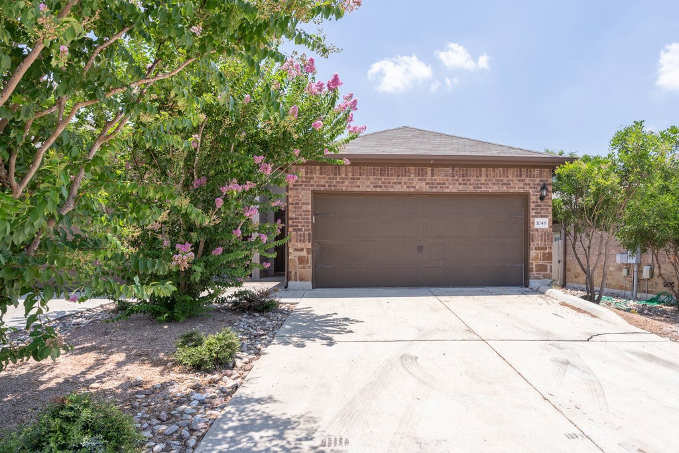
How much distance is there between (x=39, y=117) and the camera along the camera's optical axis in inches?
96.1

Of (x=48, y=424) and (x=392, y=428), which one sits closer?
(x=48, y=424)

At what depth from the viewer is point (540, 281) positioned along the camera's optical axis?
32.0ft

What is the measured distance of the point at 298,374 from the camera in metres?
4.12

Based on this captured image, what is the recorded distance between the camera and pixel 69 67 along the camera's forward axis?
234 cm

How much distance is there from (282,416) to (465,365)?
2.08 meters

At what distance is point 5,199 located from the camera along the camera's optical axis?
1664 mm

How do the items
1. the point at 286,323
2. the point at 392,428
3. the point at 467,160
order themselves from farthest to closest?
the point at 467,160 → the point at 286,323 → the point at 392,428

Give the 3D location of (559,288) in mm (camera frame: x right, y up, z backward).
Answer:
(6633, -1875, -12562)

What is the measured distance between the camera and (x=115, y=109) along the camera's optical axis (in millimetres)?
2480

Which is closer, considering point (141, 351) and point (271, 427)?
point (271, 427)

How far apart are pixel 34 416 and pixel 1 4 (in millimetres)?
2767

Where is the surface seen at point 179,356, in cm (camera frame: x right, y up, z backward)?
(-163, -133, -426)

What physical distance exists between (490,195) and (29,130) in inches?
366

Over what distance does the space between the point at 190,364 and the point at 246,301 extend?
289 centimetres

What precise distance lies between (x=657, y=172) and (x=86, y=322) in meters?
10.6

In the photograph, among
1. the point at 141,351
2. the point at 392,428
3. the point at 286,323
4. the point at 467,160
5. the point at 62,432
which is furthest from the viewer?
the point at 467,160

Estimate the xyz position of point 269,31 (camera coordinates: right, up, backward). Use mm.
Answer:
(-427, 1191, -2551)

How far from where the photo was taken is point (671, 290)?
918 cm

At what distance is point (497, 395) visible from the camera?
359 cm

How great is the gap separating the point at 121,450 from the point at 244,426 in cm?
85

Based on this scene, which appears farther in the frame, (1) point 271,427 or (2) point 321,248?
(2) point 321,248

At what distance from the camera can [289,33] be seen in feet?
8.57
